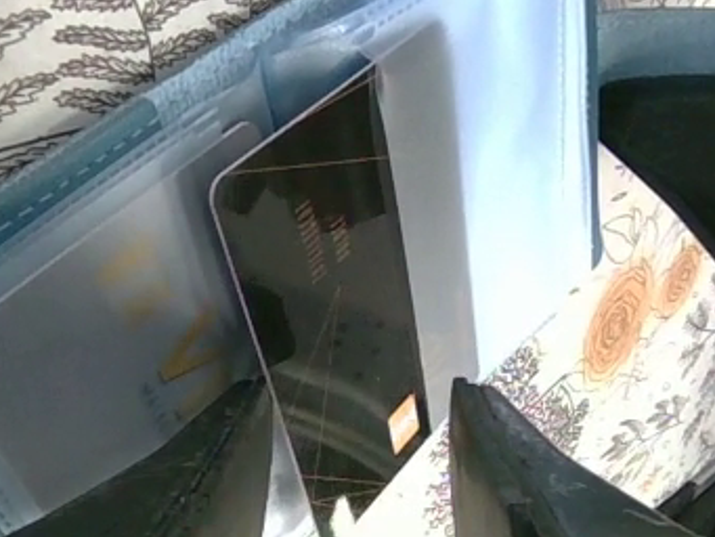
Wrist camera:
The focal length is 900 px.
The camera sees point (x=237, y=233) at a depth of 12.7 cm.
Point (x=237, y=233) lies at a distance from point (x=323, y=282) of about 2.2 cm.
In this image, the depth of point (x=701, y=447) is roughly 39.5 cm.
Of point (x=692, y=500) and point (x=53, y=32), the lower depth value goes to point (x=53, y=32).
Looking through the camera, point (x=323, y=282) is about 14.5 cm away.
Relative to point (x=361, y=342), point (x=594, y=168) is further back by 5.1 cm.
The distance separating point (x=692, y=500) and point (x=53, y=32) is roughly 37.9 cm.
